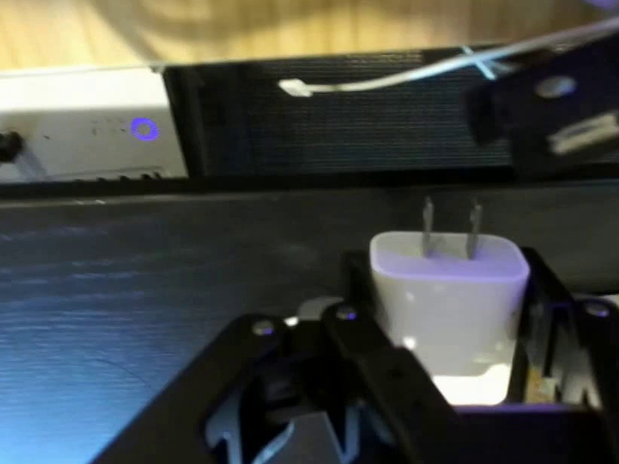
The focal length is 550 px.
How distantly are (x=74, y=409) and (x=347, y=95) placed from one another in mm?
744

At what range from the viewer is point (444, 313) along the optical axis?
0.146 meters

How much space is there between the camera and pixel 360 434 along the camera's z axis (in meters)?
0.099

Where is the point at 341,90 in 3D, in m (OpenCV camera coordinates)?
(0.055, -0.236, 0.919)

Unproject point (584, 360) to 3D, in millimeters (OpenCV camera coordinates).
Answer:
(54, 25, 106)

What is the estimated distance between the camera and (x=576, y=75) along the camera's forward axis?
11.7cm

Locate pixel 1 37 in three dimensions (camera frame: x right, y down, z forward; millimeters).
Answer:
(-72, -45, 134)

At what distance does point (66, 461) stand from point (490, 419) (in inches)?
11.34

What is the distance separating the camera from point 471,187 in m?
0.211

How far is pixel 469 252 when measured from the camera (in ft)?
0.505

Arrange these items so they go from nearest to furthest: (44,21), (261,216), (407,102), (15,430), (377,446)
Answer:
1. (377,446)
2. (44,21)
3. (261,216)
4. (15,430)
5. (407,102)

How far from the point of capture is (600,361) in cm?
9.7

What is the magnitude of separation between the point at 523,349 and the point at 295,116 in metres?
0.830

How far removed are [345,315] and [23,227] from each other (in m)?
0.157

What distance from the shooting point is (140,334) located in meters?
0.256

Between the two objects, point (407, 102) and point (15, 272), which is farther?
point (407, 102)

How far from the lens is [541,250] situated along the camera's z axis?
0.229 m

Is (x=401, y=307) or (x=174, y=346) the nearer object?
(x=401, y=307)

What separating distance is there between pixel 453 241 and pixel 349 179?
0.066 meters

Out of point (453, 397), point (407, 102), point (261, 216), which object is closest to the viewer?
point (453, 397)

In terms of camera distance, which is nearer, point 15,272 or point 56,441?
point 15,272

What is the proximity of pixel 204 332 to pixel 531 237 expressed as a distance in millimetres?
149

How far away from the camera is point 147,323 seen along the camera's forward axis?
0.252m
